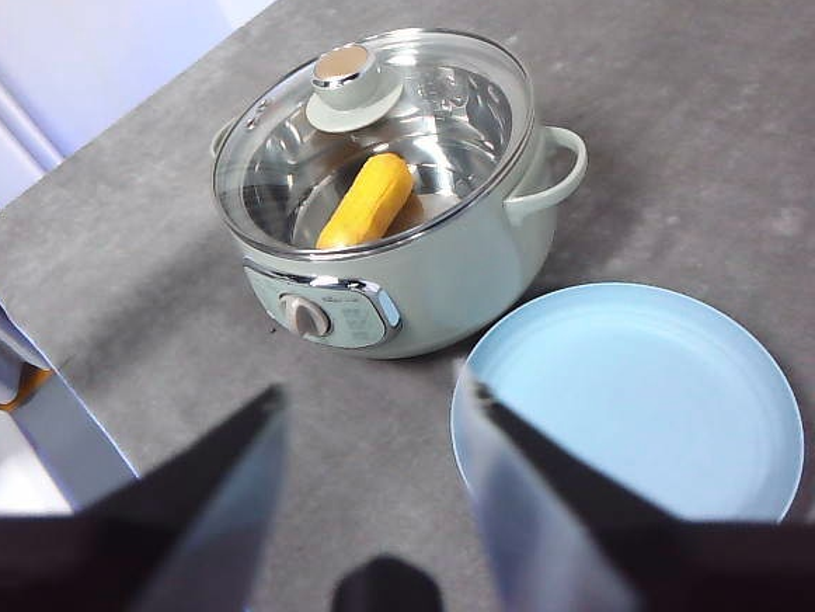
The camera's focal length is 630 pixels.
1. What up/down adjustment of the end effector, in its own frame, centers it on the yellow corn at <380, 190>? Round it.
down by 5 cm
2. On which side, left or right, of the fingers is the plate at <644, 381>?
right
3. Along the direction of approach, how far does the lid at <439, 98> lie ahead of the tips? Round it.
approximately 42 cm
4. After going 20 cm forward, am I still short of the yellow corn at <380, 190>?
yes
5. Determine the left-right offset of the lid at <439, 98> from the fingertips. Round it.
right by 5 cm
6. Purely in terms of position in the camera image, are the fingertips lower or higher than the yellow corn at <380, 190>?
lower
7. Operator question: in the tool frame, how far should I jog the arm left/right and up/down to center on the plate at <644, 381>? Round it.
right by 18 cm; down by 14 cm
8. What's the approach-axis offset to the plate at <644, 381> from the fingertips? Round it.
approximately 25 cm
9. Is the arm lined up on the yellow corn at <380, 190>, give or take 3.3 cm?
no
